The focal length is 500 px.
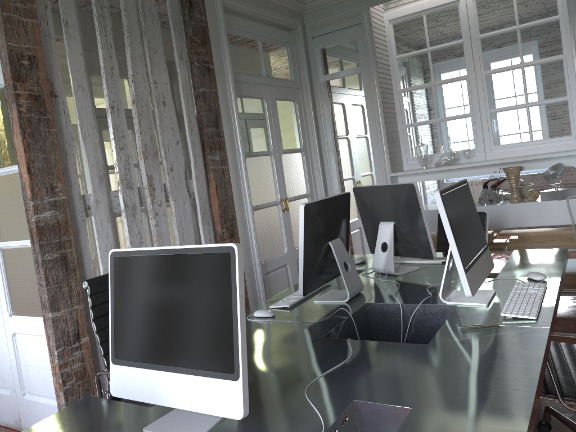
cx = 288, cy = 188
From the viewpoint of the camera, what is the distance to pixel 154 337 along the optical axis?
1348 millimetres

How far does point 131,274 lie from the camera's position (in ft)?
4.64

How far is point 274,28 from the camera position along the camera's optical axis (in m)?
4.31

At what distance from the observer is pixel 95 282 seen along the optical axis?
2188 millimetres

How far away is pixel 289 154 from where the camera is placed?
4.33 metres

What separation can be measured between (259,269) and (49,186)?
170 cm

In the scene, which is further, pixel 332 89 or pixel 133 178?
pixel 332 89

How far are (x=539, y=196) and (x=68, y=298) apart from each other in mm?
3620

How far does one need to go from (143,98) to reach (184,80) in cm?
40

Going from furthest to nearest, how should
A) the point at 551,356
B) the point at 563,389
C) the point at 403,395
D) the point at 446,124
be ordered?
the point at 446,124 → the point at 551,356 → the point at 563,389 → the point at 403,395

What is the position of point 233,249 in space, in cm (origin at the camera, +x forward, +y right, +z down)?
(122, -13, 15)

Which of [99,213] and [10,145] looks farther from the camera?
[10,145]

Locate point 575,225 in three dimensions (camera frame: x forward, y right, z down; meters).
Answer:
(7.00, 4.03, 0.53)

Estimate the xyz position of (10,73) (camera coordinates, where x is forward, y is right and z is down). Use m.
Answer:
(2.25, -1.25, -0.52)

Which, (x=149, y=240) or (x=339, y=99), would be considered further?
(x=339, y=99)

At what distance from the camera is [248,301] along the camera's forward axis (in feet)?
11.7

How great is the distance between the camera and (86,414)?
150 centimetres

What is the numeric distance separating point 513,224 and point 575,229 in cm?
42

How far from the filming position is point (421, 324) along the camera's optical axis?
2.11 metres

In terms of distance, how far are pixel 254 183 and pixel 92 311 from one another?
190cm

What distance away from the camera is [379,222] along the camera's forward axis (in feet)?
9.16

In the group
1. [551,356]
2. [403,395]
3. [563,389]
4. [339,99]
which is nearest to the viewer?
[403,395]

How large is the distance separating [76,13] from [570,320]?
12.5ft
